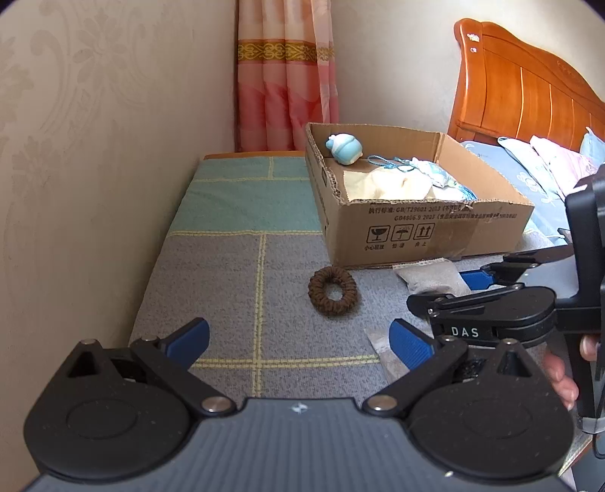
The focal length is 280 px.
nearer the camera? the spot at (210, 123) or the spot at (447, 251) The spot at (447, 251) is closest.
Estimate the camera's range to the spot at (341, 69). It's about 101.4 centimeters away.
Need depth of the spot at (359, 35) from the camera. I'd estimate 91.0 centimeters.
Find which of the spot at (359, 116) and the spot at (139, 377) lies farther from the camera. That would be the spot at (359, 116).
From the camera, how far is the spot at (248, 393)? Approximately 18.1 centimeters.
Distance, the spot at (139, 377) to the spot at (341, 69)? About 127.8 centimeters, straight-line.
